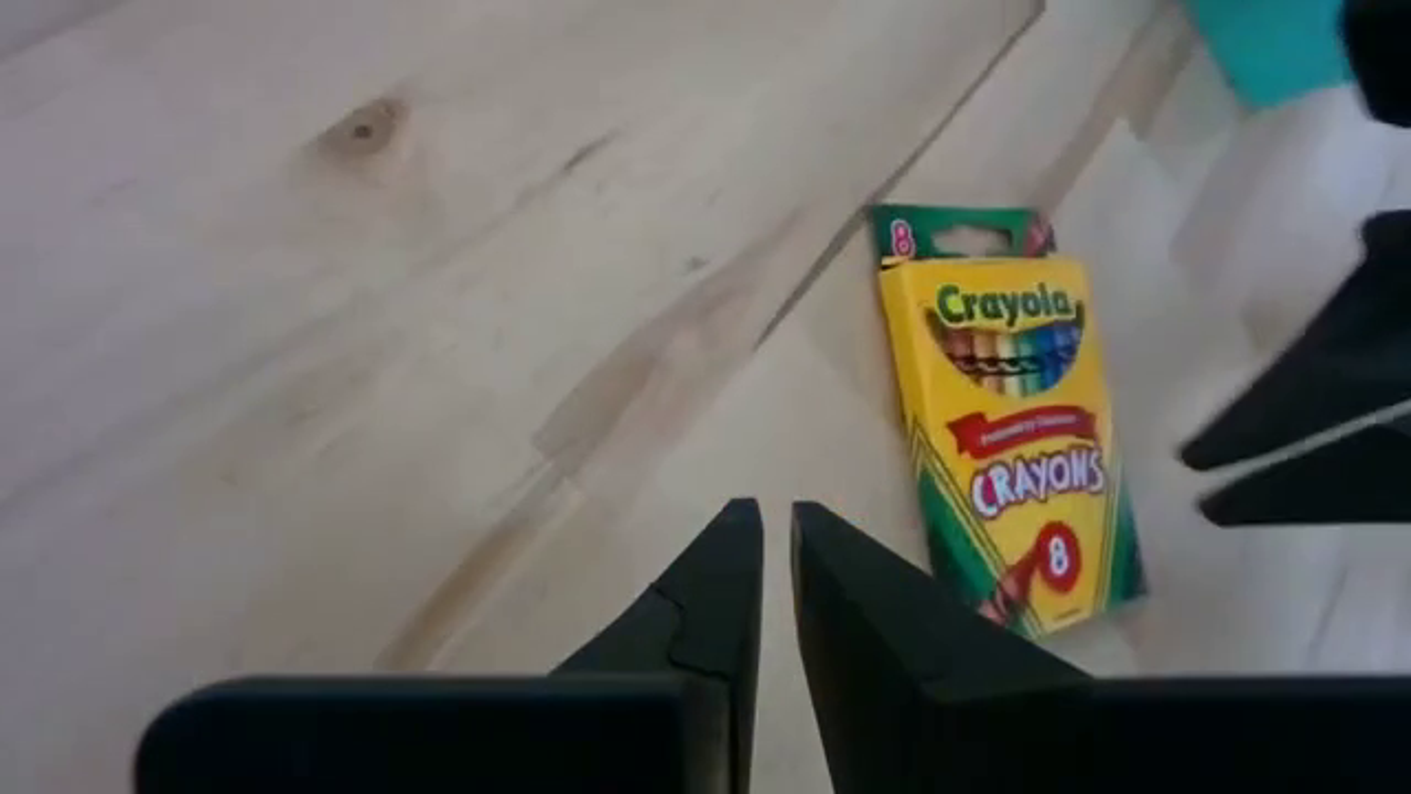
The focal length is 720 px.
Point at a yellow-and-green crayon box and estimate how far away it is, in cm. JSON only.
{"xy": [993, 318], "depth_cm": 18.2}
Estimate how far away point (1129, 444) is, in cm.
21.7
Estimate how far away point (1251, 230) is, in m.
0.268
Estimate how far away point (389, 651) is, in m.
0.119
